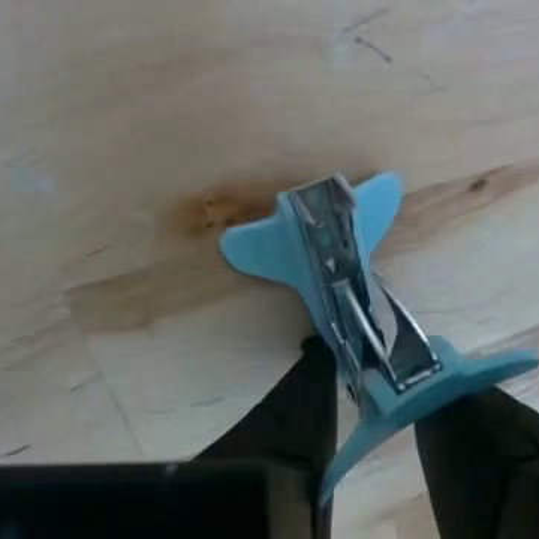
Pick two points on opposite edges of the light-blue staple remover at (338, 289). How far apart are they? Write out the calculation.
True size ~ 4.8 cm
Edge pixels: (277, 195), (420, 417)
Apparent size = sqrt((420 - 277)**2 + (417 - 195)**2) = 264 px
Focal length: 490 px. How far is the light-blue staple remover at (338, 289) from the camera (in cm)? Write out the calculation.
Depth = focal length * true size / apparent size = 490 * 4.8 / 264 = 8.9 cm
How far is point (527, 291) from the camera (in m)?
0.12
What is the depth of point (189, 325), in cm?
9.9
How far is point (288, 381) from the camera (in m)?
0.09
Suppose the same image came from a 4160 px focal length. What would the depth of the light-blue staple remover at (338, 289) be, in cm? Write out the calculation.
Depth = focal length * true size / apparent size = 4160 * 4.8 / 264 = 75.6 cm
